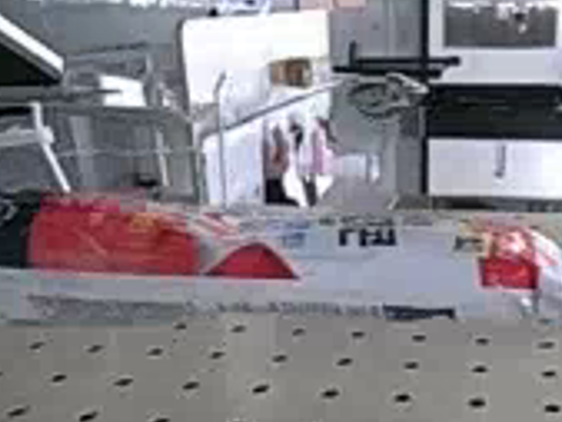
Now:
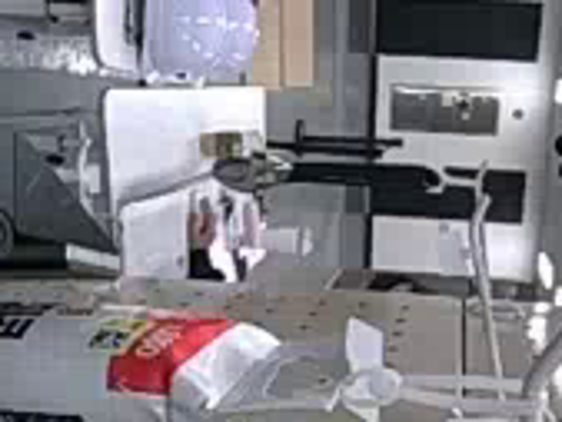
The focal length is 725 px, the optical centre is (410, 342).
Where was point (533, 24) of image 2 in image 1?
out of view
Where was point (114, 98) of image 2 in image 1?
[191, 29]
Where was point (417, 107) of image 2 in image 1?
[471, 22]
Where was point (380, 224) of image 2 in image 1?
[435, 147]
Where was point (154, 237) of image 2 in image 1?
[233, 168]
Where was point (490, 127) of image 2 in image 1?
[548, 39]
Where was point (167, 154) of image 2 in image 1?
[240, 84]
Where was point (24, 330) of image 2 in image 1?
[394, 238]
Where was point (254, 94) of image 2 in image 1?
[318, 18]
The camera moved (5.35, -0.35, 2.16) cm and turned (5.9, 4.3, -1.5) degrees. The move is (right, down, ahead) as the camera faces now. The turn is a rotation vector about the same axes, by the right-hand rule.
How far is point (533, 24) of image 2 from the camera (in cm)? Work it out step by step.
In image 1: out of view, so can't triangulate
Depth ≈ 416.3 cm
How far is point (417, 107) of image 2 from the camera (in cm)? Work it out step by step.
In image 1: (471, 22)
Lens distortion: small
With the camera's turn undone = (471, 22) rotated by (-5.9, -4.3, 1.5) degrees = (422, 110)
Disparity in x = 422 - 417 = 5 px, too small to triangulate
Depth ≈ 440.6 cm
